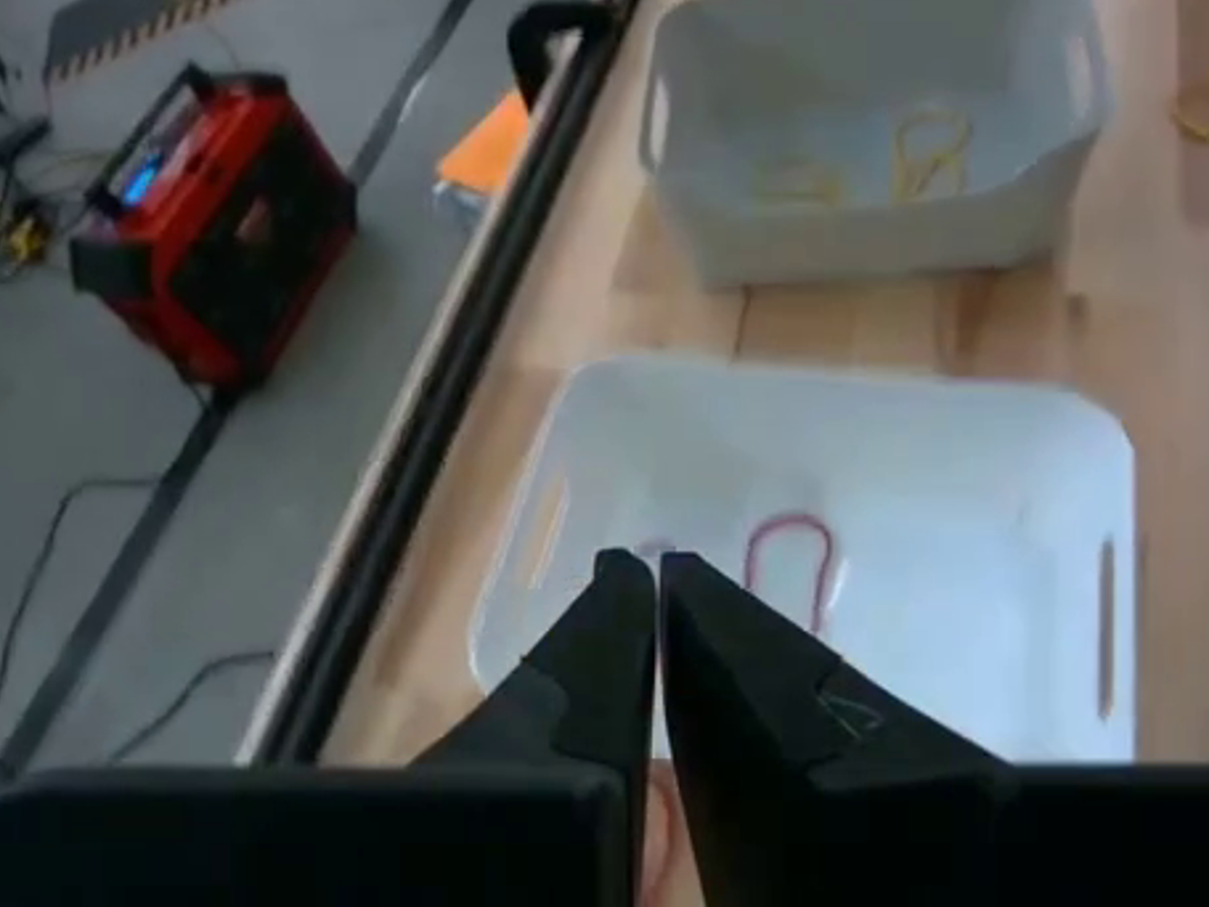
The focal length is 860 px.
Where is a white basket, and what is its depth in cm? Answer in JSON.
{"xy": [802, 62], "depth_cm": 46.0}
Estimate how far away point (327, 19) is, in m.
2.471
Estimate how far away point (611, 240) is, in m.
0.485
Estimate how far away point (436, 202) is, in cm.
189.4
